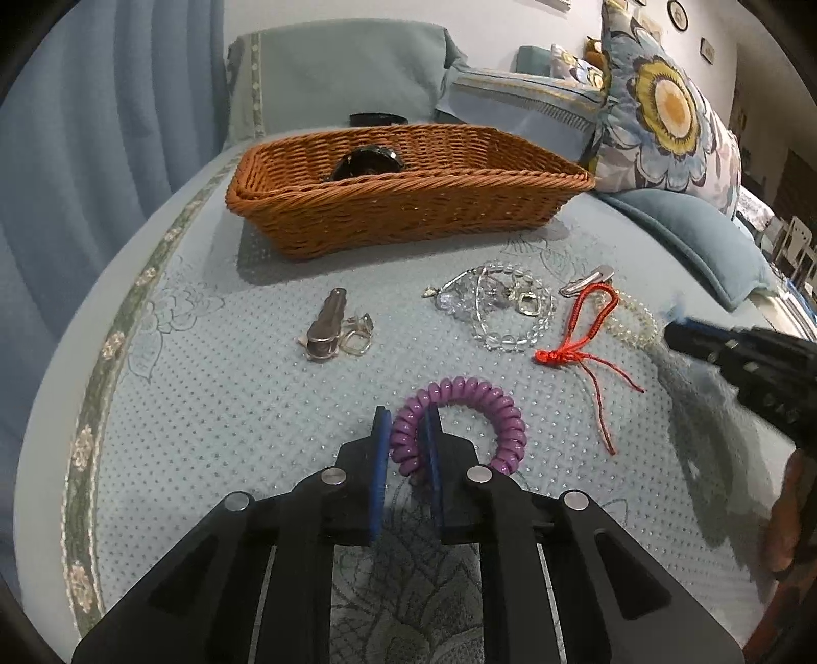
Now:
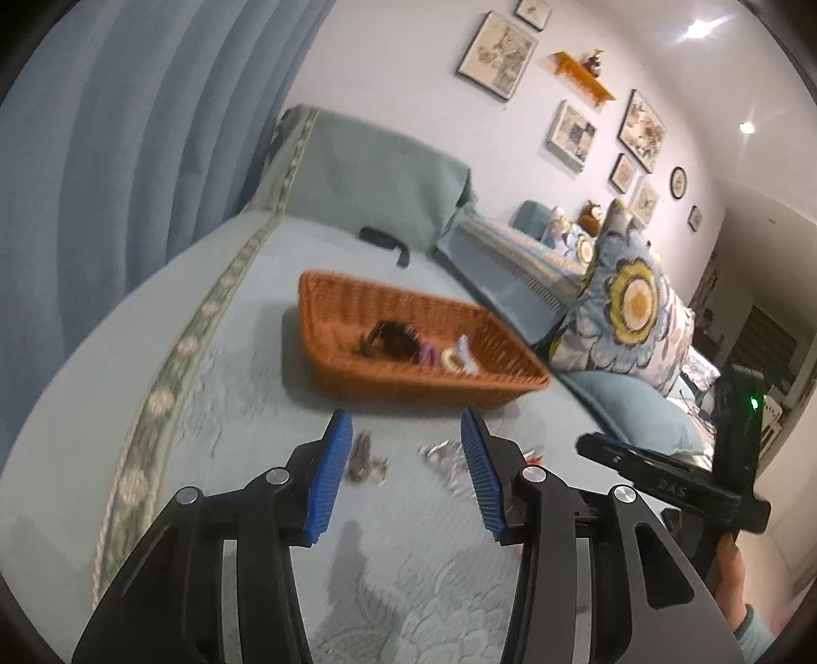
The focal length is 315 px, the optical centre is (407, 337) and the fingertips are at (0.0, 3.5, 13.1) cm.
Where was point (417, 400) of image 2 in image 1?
[416, 230]
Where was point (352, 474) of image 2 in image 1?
[315, 347]
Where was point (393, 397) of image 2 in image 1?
[378, 233]
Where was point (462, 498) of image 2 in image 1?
[502, 351]
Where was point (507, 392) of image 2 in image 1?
[540, 199]
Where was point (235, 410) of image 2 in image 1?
[180, 317]
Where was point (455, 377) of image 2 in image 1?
[452, 174]
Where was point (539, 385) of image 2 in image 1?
[580, 183]
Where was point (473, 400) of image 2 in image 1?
[497, 219]
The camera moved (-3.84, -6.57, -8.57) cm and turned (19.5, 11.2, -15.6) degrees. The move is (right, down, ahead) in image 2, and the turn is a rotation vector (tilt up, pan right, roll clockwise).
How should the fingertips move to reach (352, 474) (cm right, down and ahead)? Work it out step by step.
Same point in image 1: (315, 347)
Lens distortion: small
With the camera's turn undone = (315, 347) rotated by (-19.5, -11.2, 15.6) degrees = (220, 425)
Parallax in x = 220 - 352 = -132 px
Pixels from centre = 220 - 407 = -187 px
Depth = (focal length * move right - pixels from centre * move ahead) / parallax = (315 * (-3.84) - (-187) * (-8.57)) / (-132) = (-1209.6 - 1602.59) / (-132) = -2812.19 / (-132) = 21.3 cm
Right of the camera ≈ -4.1 cm
Down from the camera ≈ 10.0 cm
Offset = (right, down, depth) - fingertips = (-4.1, 10.0, 21.3) - (0.0, 3.5, 13.1) = (-4.1, 6.5, 8.2) cm
Between the fingers? no
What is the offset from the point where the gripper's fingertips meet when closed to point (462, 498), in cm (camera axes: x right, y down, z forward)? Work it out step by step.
Same point in image 1: (502, 351)
Lens distortion: too large to triangulate
Depth by eye ≈ 23.5 cm
Right of the camera ≈ 4.5 cm
Down from the camera ≈ 13.3 cm
Offset = (right, down, depth) - fingertips = (4.5, 13.3, 23.5) - (0.0, 3.5, 13.1) = (4.5, 9.8, 10.4) cm
Between the fingers? no
